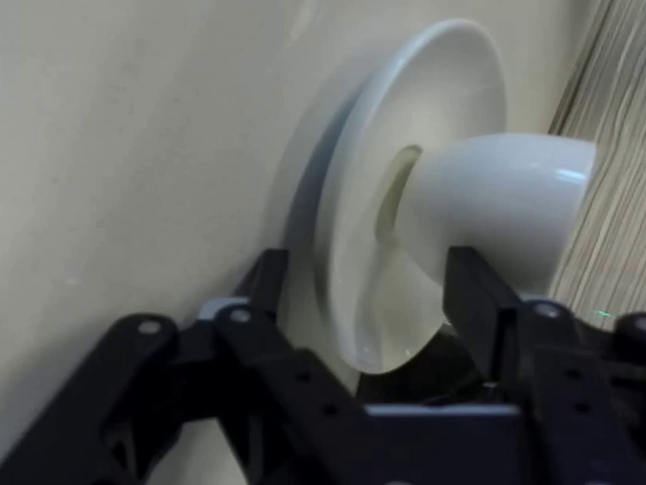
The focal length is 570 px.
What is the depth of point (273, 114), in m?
0.150
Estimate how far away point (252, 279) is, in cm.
15.8
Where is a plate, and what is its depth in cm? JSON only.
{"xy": [363, 258], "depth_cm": 20.0}
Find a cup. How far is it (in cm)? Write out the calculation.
Pixel: (498, 196)
Edge pixels: (400, 201), (576, 217)
Size in pixels = sqrt((576 - 400)^2 + (217 - 201)^2) = 177 px
Actual size ≈ 5.4 cm
Depth = focal length * actual size / size in pixels = 570 * 5.4 / 177 = 17.4 cm
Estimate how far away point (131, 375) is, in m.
0.102
